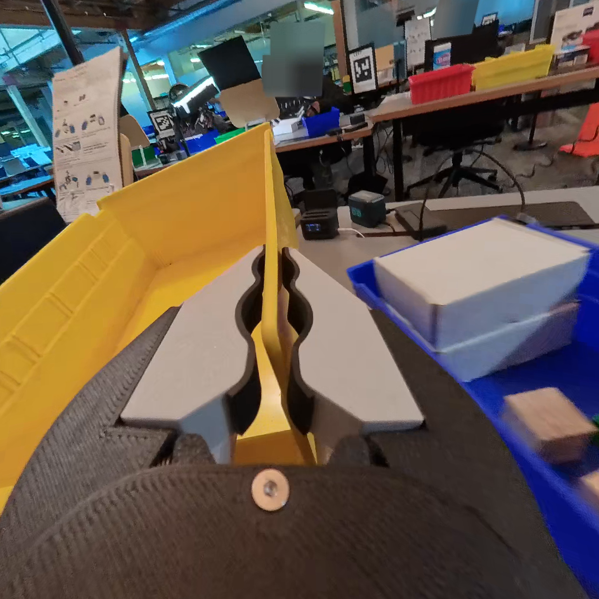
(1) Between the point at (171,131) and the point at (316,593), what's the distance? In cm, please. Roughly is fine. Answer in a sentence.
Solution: The distance is about 358 cm.
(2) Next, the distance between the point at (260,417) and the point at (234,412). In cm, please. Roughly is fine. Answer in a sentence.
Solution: The distance is about 12 cm.
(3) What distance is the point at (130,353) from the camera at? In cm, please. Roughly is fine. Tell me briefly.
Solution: About 8 cm.
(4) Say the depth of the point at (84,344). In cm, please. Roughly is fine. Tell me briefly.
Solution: About 25 cm.
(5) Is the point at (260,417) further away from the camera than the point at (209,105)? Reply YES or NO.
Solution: NO
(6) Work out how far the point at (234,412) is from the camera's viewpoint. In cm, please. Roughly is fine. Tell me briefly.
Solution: Maybe 7 cm.
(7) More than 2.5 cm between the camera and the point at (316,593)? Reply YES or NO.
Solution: YES
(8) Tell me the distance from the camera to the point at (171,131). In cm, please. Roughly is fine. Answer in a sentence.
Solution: I'd estimate 291 cm.
